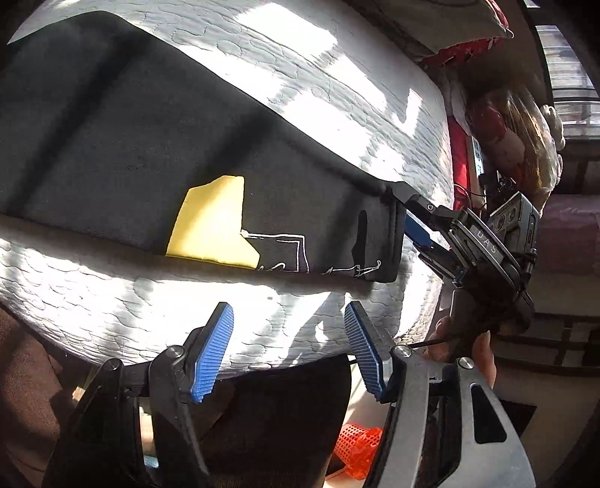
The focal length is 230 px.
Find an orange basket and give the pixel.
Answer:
(356, 446)

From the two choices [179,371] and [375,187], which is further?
[375,187]

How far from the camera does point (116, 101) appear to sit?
3.69 inches

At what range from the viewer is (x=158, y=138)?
0.377ft

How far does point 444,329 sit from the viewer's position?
17.0 cm

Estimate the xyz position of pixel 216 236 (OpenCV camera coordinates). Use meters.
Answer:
(-0.045, -0.007, 0.138)

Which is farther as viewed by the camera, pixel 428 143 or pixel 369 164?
pixel 428 143

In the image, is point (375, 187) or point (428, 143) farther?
point (428, 143)

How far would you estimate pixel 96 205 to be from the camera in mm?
98

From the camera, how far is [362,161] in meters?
0.22

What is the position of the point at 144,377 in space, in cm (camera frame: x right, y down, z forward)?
(-5.2, 4.7, 6.2)

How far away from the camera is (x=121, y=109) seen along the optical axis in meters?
0.10

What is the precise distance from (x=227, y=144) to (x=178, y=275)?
9.3cm

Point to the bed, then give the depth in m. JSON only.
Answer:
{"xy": [338, 93], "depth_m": 0.200}

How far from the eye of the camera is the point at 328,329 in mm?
207

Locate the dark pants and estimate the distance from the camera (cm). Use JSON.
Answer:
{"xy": [131, 150], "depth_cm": 10.7}

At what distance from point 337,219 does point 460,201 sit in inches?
19.50

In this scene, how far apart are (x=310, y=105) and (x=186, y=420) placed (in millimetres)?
230

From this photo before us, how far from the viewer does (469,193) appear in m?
0.47

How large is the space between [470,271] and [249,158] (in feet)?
0.65
